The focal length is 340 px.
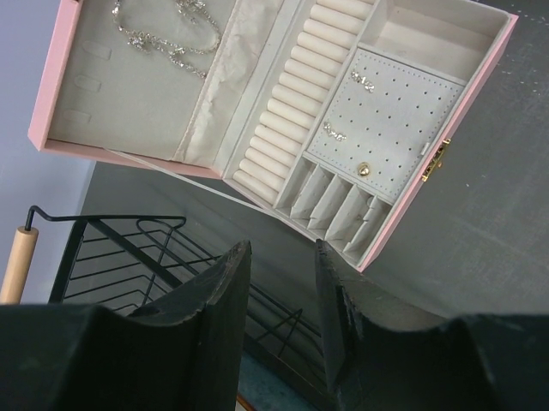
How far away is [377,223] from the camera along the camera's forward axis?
297 mm

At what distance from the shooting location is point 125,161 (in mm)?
272

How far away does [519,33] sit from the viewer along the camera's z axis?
0.301 meters

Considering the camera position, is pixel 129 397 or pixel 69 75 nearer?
pixel 129 397

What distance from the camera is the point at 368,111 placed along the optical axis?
290 mm

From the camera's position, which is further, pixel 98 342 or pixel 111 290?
pixel 111 290

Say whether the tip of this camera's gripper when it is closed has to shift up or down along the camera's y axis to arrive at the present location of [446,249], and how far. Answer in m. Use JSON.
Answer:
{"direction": "down", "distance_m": 0.025}

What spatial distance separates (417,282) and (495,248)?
3.14 inches

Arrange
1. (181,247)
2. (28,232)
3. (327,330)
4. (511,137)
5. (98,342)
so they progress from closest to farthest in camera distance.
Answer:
1. (98,342)
2. (327,330)
3. (511,137)
4. (28,232)
5. (181,247)

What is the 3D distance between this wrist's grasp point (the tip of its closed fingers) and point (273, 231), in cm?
27.3

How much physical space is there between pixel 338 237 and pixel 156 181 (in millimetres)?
317

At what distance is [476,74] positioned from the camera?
24.6 centimetres

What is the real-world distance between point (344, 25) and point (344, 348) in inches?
12.13

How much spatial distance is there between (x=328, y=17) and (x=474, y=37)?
5.03 inches

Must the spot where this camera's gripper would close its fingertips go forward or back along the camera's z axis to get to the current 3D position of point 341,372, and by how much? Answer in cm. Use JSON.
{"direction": "back", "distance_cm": 7.3}

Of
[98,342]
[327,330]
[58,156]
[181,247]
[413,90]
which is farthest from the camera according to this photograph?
[58,156]

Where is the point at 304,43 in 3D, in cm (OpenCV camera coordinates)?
(2.5, -15.7, 32.1)

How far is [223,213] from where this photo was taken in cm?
45.5

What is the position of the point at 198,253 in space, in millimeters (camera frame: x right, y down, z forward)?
(-114, 67, 474)

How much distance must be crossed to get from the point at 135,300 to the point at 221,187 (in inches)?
9.73

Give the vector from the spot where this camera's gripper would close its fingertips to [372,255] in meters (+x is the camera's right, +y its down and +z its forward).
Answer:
(0.083, 0.025, 0.151)

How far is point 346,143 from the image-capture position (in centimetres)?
30.0

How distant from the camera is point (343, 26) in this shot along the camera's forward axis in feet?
1.001

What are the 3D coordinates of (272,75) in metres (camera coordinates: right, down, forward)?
(-0.006, -0.128, 0.329)

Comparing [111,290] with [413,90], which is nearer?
[413,90]

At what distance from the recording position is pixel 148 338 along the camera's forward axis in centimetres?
4.5

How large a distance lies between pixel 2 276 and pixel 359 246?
2.009 ft
